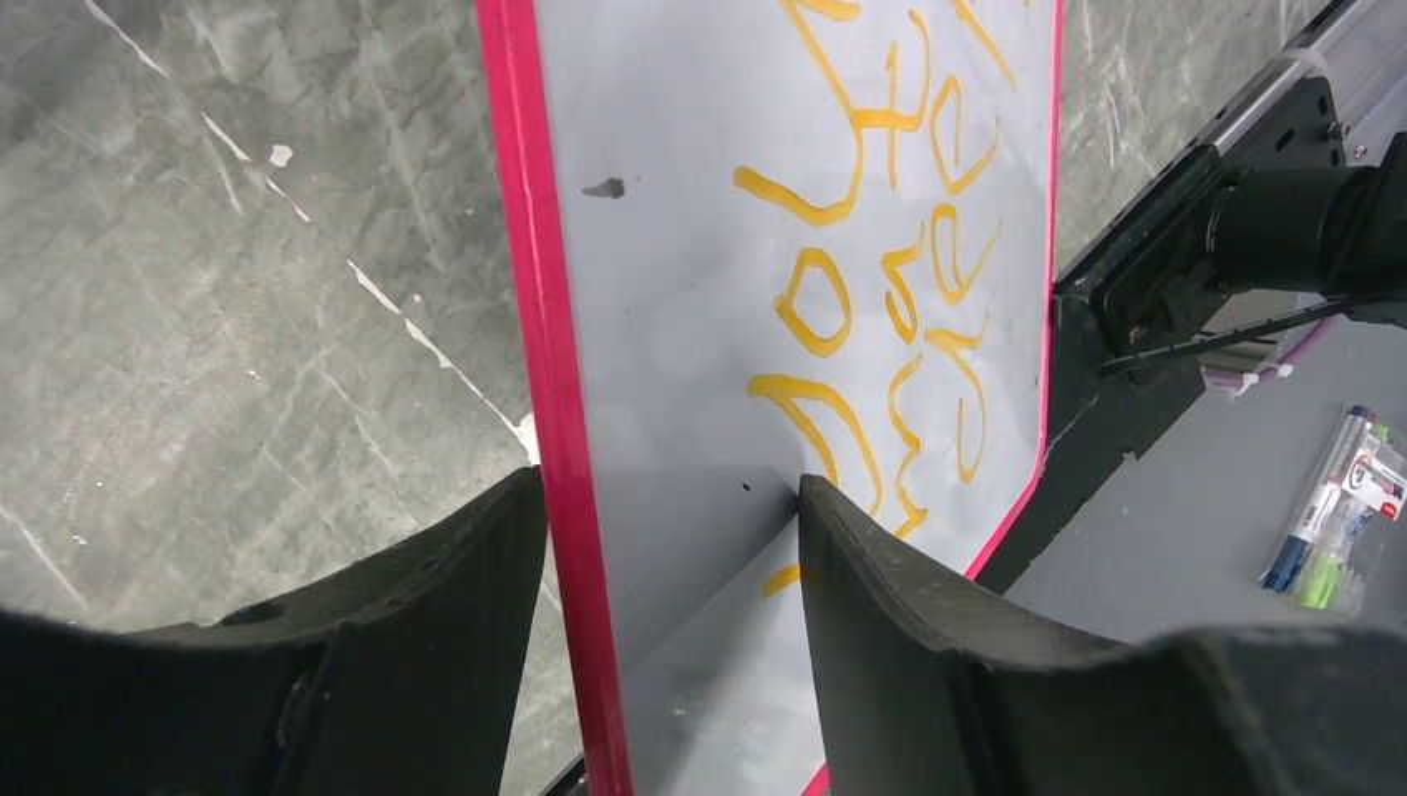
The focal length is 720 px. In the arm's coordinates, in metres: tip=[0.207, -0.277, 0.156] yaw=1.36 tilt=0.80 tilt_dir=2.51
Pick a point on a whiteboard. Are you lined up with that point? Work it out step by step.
Whiteboard: pixel (778, 156)
Going straight down, the gripper lands at: (672, 486)
Error right in the picture ≈ 0.020 m
Error up in the picture ≈ 0.067 m
Picture right, in the arm's axes = (cos(yaw), sin(yaw)) = (cos(1.36), sin(1.36)) = (0.209, 0.978)
Picture up, in the arm's axes = (-sin(yaw), cos(yaw)) = (-0.978, 0.209)
Move = error right × picture right + error up × picture up = 0.020 × (0.209, 0.978) + 0.067 × (-0.978, 0.209) = (-0.061, 0.034) m
New position = tip + move = (0.207, -0.277) + (-0.061, 0.034) = (0.146, -0.243) m
Length of the move = √((-0.061)² + 0.034²) = 0.070 m
Lined up (within 0.02 m)? 0.070 ≥ 0.02, so no
